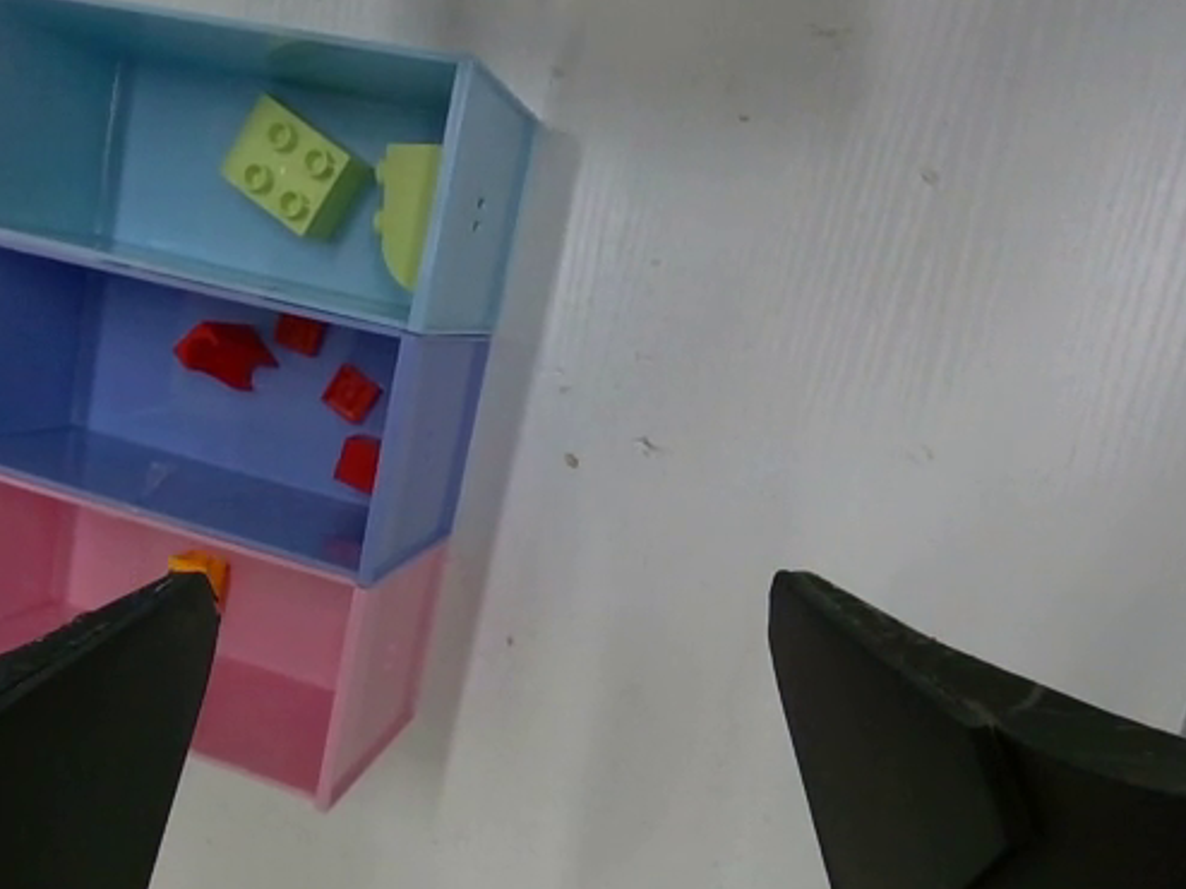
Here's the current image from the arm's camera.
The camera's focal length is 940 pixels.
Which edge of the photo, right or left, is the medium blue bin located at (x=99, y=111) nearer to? Left.
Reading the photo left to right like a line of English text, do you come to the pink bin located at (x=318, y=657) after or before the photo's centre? Before.
